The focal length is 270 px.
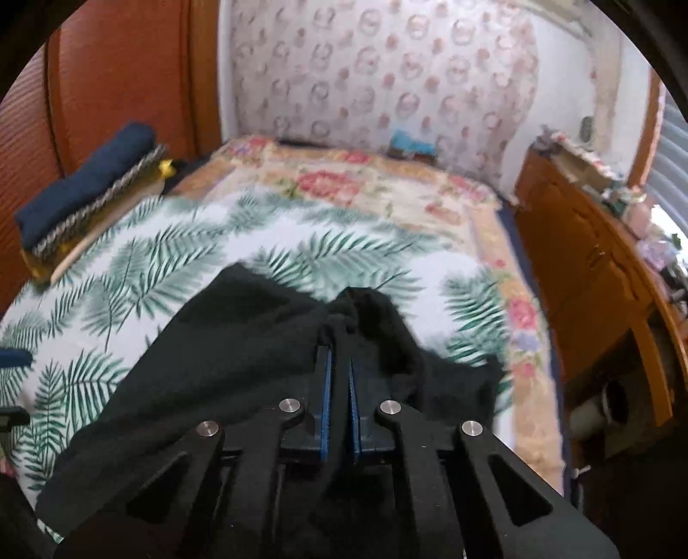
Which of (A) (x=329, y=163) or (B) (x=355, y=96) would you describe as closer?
(A) (x=329, y=163)

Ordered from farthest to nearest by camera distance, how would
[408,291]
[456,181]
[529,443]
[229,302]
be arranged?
1. [456,181]
2. [529,443]
3. [408,291]
4. [229,302]

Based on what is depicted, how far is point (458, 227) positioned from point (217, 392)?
89.3 centimetres

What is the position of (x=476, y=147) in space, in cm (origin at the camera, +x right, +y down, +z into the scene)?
(98.1, -97.3, 149.7)

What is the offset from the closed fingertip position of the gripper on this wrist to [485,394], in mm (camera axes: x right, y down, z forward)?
(96, 35, 14)

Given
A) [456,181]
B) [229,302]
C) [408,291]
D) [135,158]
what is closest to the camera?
[229,302]

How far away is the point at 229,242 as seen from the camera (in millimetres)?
277

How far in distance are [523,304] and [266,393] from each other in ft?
2.376

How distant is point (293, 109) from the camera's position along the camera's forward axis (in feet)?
5.458

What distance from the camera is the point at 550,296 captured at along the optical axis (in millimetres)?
1084

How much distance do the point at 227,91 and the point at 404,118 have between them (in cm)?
143.1

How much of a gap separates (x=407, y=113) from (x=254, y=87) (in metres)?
1.181

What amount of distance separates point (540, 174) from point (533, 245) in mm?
489

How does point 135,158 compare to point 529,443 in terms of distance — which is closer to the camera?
point 135,158

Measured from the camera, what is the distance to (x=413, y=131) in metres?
1.587

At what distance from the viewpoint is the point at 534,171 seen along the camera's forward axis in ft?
4.319

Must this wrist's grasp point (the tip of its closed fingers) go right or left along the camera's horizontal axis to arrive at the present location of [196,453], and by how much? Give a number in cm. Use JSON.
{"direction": "left", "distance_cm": 3.8}

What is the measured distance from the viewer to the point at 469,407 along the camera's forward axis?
13.5cm

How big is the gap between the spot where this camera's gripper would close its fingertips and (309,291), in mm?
114

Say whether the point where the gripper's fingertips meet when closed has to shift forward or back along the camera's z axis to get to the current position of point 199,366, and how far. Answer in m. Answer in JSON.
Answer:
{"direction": "forward", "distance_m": 0.029}

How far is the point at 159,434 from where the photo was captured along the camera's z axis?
11.9cm

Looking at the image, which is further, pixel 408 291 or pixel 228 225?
pixel 228 225

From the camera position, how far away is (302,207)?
814 millimetres

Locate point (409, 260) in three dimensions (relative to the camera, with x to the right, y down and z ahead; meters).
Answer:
(0.076, -0.026, 0.274)

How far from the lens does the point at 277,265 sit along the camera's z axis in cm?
25.5

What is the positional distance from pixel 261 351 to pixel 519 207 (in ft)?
6.780

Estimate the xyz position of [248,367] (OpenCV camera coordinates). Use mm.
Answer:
(-56, 52, 154)
